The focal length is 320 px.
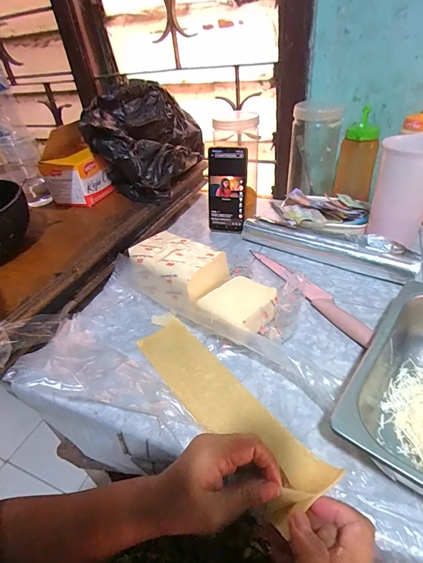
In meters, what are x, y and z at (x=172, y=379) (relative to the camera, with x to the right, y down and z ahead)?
(-0.048, 0.122, 0.395)

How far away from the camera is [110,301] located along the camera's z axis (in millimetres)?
502

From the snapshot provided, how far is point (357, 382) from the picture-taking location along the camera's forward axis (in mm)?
307

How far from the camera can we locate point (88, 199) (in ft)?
2.12

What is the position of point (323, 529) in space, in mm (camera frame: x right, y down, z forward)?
(90, 199, 254)

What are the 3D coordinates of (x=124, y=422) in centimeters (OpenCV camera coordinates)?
(-9.8, 15.9, 35.9)

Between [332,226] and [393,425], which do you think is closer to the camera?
[393,425]

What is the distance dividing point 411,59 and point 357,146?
0.497 feet

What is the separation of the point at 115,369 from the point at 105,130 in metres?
0.44

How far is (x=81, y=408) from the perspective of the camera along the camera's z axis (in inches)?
14.93

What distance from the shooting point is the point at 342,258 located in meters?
0.54

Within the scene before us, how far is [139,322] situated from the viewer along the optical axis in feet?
1.57

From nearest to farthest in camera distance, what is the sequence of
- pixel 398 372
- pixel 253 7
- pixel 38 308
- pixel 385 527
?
pixel 385 527
pixel 398 372
pixel 38 308
pixel 253 7

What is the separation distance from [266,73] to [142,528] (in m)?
0.83

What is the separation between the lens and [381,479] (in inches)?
11.35

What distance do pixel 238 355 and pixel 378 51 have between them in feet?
1.90

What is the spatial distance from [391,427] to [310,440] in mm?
84

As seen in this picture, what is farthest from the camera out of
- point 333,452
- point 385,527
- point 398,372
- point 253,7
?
point 253,7

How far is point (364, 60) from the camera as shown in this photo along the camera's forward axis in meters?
0.57

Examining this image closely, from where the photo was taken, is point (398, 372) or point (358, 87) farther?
point (358, 87)

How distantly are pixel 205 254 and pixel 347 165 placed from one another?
1.302 ft

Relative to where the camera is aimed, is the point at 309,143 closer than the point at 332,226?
No

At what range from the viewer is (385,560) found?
26.0 centimetres
